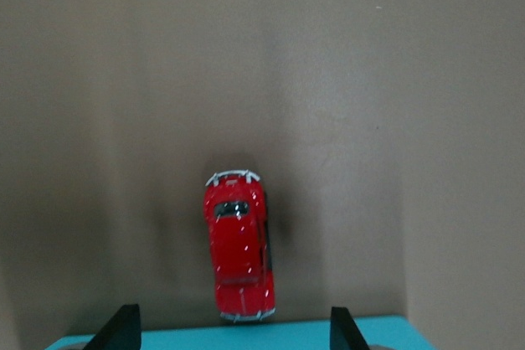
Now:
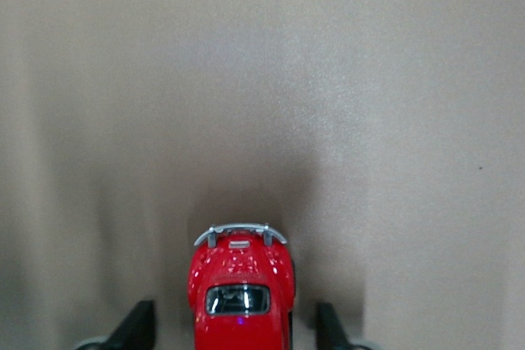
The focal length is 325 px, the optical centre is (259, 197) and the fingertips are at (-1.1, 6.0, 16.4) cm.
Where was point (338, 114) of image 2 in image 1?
[288, 100]
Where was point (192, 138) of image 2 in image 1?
[200, 123]
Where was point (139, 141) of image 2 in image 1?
[170, 127]
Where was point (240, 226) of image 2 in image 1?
[232, 172]
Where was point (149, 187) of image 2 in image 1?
[177, 155]
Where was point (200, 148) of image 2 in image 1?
[205, 129]
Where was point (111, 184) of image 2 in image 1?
[156, 155]
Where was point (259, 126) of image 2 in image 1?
[240, 112]
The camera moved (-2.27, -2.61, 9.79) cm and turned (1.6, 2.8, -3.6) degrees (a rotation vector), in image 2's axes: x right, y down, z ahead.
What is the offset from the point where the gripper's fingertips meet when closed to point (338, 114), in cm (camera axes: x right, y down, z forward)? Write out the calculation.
Same point in image 1: (288, 100)
Lens distortion: small
Without the rotation = (288, 100) rotated by (-1.6, -2.8, 3.6) degrees = (278, 112)
Shift in x = 278 - 338 = -60 px
Pixels from centre = 278 - 259 = 19 px
Depth = (focal length * move right - pixels from centre * move ahead) / shift = (325 * (-2.27) - 19 * 9.79) / (-60) = (-737.75 - 186.01) / (-60) = -923.76 / (-60) = 15.4 cm
Right of the camera = (x - centre x) * depth / focal length = (338 - 259) * 15.4 / 325 = 3.7 cm
Down from the camera = (y - centre y) * depth / focal length = (114 - 197) * 15.4 / 325 = -3.9 cm
From the fingertips = (right, down, depth) - fingertips = (3.7, -3.9, 15.4) - (-1.1, 6.0, 16.4) = (4.8, -9.9, -1.0) cm
Between the fingers? no
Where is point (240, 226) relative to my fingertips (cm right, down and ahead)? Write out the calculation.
Same point in image 1: (232, 172)
Lens distortion: small
Without the rotation = (232, 172) rotated by (-1.6, -2.8, 3.6) degrees = (217, 179)
Shift in y = 179 - 226 = -47 px
Pixels from centre = 179 - 197 = -18 px
Depth = (focal length * move down - pixels from centre * move ahead) / shift = (325 * (-2.61) - (-18) * 9.79) / (-47) = (-848.25 - (-176.22)) / (-47) = -672.03 / (-47) = 14.3 cm
Right of the camera = (x - centre x) * depth / focal length = (240 - 259) * 14.3 / 325 = -0.8 cm
Down from the camera = (y - centre y) * depth / focal length = (226 - 197) * 14.3 / 325 = 1.3 cm
From the fingertips = (right, down, depth) - fingertips = (-0.8, 1.3, 14.3) - (-1.1, 6.0, 16.4) = (0.3, -4.7, -2.1) cm
Between the fingers? no
